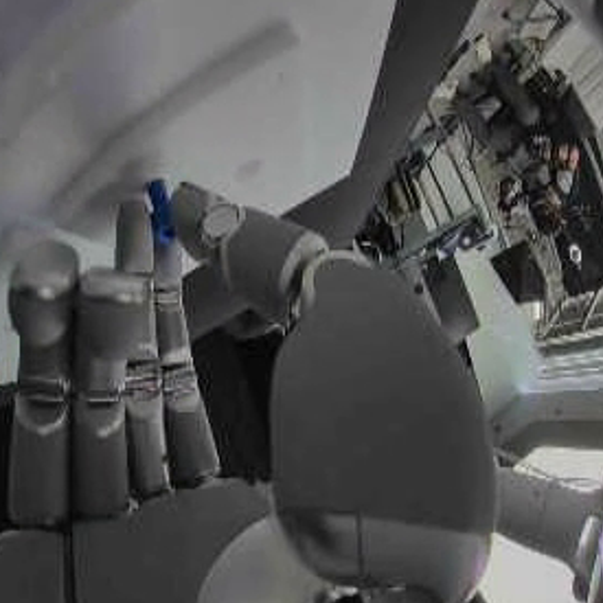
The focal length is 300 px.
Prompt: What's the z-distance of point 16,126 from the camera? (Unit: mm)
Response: 52 mm

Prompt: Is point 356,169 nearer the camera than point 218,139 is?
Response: no

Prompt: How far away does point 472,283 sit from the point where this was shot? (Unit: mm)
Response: 3073 mm

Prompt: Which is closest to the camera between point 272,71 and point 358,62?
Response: point 272,71

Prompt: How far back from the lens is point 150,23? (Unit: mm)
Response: 58 mm

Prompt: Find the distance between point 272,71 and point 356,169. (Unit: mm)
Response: 172 mm

